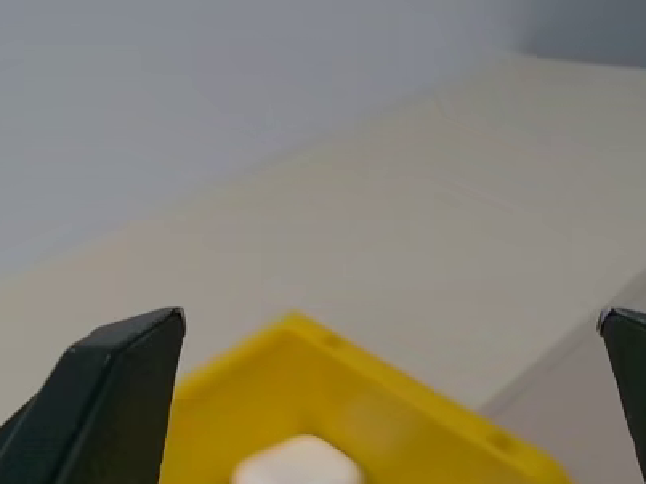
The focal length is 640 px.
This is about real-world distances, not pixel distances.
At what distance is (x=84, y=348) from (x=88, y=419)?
0.01 metres

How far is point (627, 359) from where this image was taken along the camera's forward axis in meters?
0.09

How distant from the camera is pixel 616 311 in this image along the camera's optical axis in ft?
0.33

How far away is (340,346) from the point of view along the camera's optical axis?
0.25 meters

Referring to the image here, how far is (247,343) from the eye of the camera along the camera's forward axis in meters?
0.26

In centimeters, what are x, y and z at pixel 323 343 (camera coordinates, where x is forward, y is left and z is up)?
(25.3, 0.0, -4.1)

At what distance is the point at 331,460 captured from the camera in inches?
9.93

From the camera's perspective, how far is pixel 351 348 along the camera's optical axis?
0.25m

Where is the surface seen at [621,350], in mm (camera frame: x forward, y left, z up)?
(93, -45, -16)

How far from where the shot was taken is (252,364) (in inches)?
9.94

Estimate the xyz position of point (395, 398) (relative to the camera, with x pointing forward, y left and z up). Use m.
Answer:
(0.226, -0.026, -0.057)

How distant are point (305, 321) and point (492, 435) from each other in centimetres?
9.6

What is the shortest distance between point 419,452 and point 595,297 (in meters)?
0.20

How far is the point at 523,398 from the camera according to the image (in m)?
0.30

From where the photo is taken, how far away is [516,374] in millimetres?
318

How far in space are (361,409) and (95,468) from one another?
188 mm
